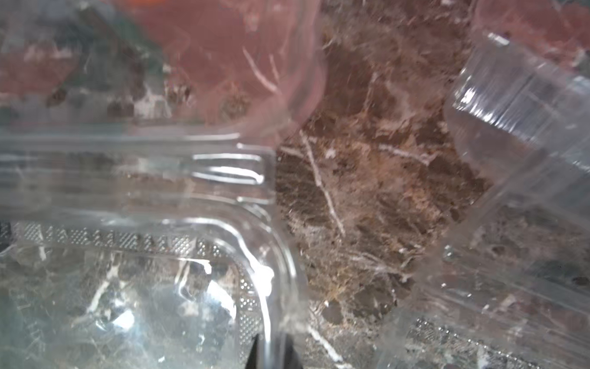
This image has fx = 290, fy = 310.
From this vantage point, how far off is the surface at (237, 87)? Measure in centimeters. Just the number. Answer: 24.8
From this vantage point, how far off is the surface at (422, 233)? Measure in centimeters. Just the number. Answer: 24.3
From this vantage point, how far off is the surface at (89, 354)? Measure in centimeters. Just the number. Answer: 21.2
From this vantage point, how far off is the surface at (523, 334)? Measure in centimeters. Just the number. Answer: 23.9
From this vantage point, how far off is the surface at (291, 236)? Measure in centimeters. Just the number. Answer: 23.4
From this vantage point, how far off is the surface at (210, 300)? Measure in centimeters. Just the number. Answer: 22.4
